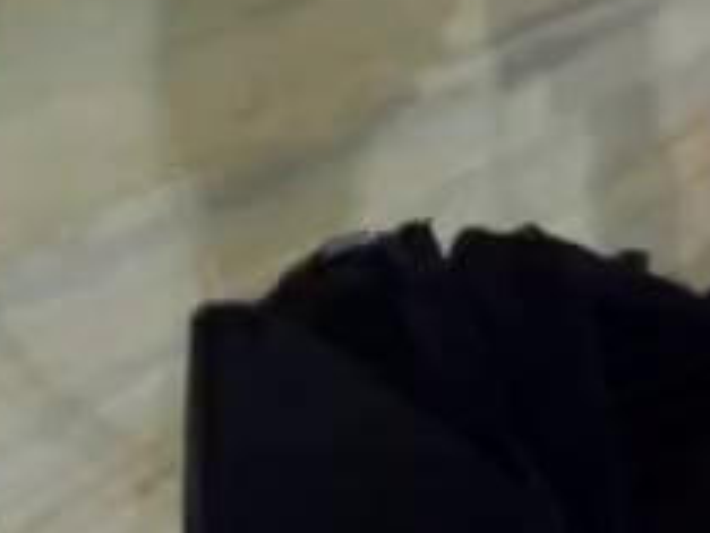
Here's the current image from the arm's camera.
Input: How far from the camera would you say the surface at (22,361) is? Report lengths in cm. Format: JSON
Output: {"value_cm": 43.2}
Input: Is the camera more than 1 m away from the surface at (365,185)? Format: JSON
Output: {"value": false}
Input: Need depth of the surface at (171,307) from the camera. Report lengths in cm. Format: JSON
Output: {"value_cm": 48.7}
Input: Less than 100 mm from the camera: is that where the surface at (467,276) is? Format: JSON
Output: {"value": false}
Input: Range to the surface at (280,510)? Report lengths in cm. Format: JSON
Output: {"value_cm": 13.6}
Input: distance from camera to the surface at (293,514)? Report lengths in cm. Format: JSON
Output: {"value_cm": 13.6}
